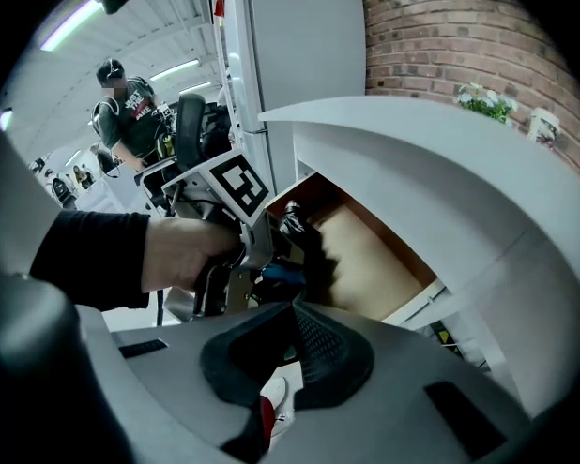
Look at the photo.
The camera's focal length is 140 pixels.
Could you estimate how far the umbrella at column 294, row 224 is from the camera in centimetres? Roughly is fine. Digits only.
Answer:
24
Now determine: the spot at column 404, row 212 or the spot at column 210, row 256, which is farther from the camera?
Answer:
spot at column 210, row 256
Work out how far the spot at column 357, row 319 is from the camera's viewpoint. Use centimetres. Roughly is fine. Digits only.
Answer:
8
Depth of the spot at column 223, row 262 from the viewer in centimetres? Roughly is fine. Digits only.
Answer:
13
